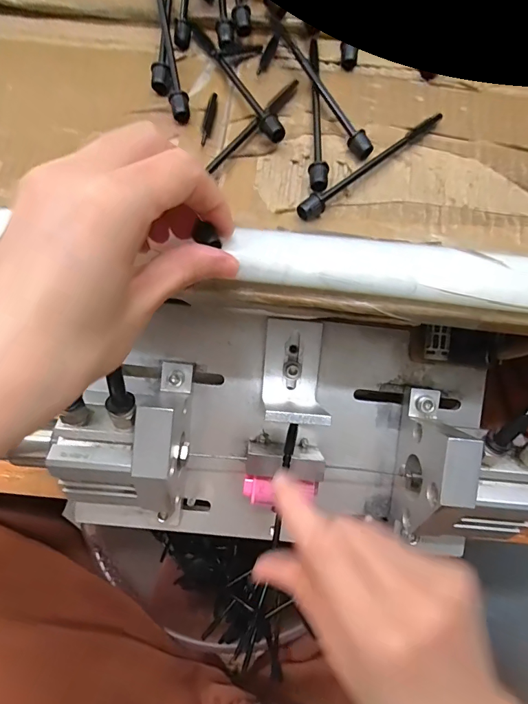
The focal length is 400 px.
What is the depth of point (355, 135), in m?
0.217
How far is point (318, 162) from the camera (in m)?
0.216
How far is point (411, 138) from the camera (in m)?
0.206
